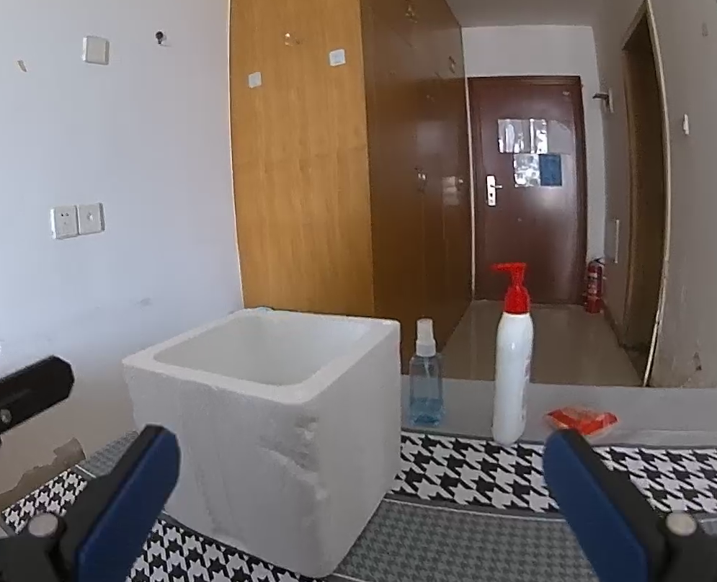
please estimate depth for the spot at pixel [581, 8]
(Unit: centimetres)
271
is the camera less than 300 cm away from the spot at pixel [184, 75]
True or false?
true
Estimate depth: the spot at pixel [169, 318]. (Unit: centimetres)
144
